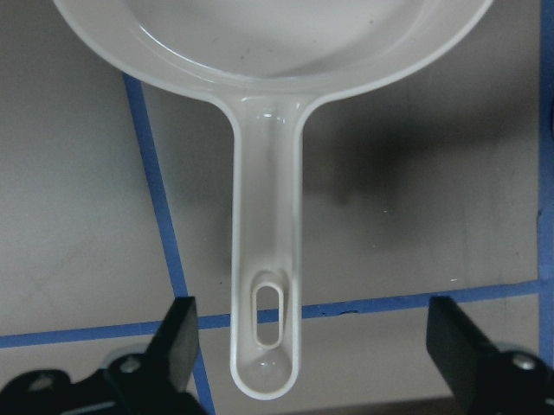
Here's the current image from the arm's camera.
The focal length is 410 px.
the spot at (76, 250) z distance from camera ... 26.9 centimeters
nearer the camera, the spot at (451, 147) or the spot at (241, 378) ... the spot at (241, 378)
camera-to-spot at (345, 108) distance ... 23.6 centimeters
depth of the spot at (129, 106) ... 24.3 centimeters
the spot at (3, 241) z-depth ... 26.9 centimeters
